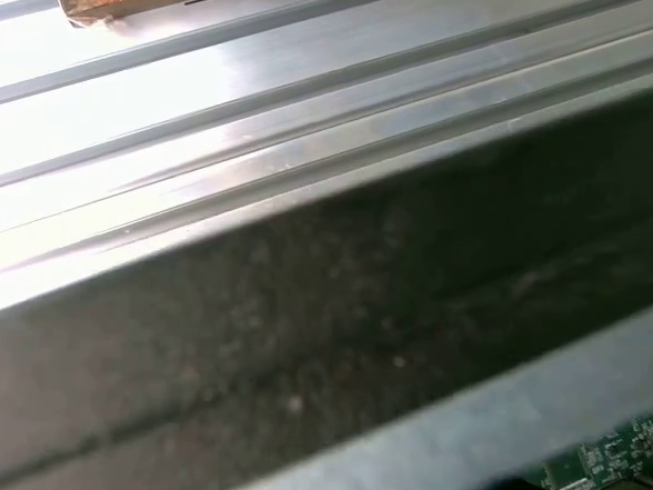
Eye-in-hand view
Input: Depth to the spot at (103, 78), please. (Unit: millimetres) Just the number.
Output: 200
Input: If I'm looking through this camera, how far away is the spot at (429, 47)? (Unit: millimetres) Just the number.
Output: 217
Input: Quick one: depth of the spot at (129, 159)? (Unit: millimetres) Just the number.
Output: 196
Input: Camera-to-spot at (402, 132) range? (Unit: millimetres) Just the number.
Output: 208
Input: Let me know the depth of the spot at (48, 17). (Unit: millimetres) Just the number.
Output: 202
